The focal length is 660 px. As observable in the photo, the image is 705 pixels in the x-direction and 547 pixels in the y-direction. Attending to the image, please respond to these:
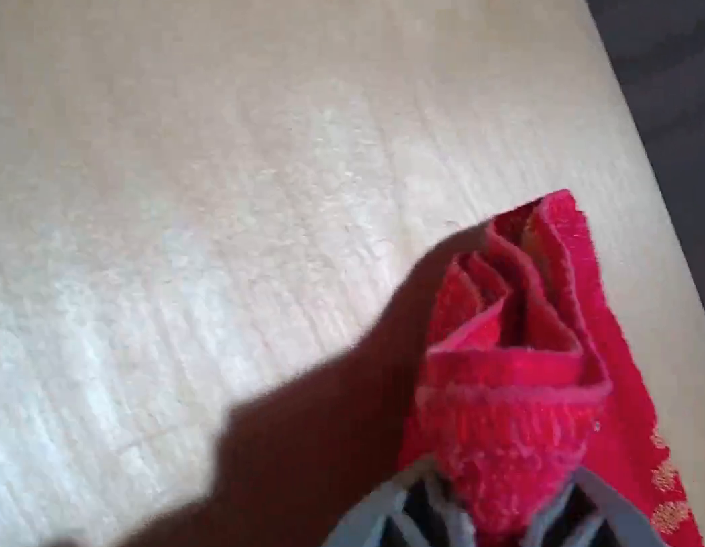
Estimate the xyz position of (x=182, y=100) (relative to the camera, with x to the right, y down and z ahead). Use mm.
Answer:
(-41, -41, 163)

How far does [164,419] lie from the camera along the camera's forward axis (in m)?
0.140

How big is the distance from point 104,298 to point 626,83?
867mm

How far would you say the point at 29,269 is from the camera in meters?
0.132

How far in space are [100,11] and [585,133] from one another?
0.716 feet

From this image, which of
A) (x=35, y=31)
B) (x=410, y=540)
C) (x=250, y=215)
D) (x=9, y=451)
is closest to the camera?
(x=410, y=540)

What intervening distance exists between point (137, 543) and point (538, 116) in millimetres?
220

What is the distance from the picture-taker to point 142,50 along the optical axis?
15.9 centimetres

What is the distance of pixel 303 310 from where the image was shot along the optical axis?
0.555 ft

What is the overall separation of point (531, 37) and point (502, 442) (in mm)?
241

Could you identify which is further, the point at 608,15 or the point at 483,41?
the point at 608,15

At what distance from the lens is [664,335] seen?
0.298 metres

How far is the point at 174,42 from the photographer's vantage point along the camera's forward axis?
0.165 meters

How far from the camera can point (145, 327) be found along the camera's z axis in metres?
0.143

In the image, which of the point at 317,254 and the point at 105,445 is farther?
the point at 317,254

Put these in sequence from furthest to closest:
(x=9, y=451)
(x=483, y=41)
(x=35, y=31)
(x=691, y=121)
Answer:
(x=691, y=121)
(x=483, y=41)
(x=35, y=31)
(x=9, y=451)

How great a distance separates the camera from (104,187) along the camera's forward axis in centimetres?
14.6

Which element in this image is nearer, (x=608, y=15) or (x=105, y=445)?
(x=105, y=445)

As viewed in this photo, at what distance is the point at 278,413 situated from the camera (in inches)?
6.18

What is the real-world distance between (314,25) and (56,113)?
0.278ft

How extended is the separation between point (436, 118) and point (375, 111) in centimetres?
2.9

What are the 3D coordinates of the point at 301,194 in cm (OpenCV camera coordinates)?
(-1.4, -2.1, 17.8)

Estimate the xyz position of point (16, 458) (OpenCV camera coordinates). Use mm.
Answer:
(-61, 33, 121)
